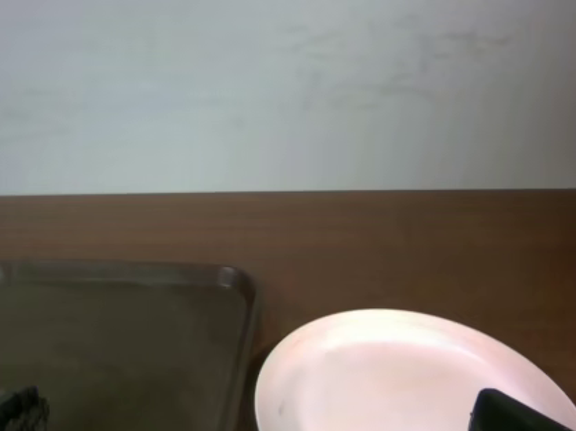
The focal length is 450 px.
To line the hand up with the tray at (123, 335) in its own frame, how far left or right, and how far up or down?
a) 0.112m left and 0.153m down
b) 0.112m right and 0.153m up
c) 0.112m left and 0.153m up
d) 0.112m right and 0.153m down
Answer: a
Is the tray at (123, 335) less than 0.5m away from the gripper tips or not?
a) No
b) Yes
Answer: b
